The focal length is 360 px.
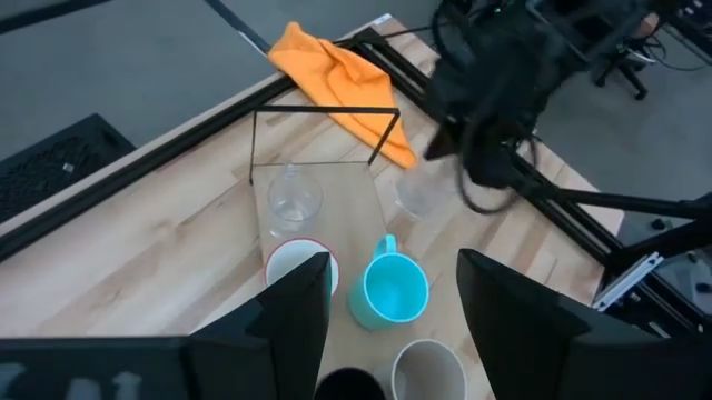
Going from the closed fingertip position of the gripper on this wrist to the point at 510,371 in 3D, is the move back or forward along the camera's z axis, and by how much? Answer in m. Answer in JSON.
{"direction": "back", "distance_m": 0.033}

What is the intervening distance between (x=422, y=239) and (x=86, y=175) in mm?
728

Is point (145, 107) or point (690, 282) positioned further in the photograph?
point (690, 282)

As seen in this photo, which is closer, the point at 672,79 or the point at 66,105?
the point at 66,105

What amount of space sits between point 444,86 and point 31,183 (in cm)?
85.2

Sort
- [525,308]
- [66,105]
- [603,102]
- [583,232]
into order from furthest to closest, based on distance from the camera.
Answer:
[603,102], [66,105], [583,232], [525,308]

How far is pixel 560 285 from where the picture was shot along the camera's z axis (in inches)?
27.60

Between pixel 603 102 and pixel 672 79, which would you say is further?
pixel 672 79

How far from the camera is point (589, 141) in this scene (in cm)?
247.5

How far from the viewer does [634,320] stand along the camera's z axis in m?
0.792

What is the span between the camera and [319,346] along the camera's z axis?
0.292 ft

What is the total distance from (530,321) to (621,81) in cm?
380.3

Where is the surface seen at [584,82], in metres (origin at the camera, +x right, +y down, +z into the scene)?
(1.778, -0.957, 2.816)

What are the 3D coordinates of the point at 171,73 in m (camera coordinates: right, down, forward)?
(-0.884, -0.614, 1.685)

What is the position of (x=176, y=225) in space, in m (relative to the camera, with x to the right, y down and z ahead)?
(-0.269, 0.031, 0.528)

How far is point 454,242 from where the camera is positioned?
2.187 ft

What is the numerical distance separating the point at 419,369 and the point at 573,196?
508 mm

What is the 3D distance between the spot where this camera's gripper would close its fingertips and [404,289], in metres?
0.404

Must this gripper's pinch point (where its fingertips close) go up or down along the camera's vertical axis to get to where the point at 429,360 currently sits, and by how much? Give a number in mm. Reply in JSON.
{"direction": "down", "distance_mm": 163}

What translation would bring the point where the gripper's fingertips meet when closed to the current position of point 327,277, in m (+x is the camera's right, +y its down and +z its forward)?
(-0.018, 0.000, -0.015)

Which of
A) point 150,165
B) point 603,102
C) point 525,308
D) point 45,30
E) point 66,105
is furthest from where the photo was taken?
point 603,102

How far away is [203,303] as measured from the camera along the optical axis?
49.2cm

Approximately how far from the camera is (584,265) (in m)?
0.747

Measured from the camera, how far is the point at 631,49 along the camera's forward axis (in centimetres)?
297.1

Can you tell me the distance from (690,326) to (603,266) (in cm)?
20.6

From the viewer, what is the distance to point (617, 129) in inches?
104.74

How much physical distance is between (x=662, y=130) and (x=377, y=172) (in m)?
3.263
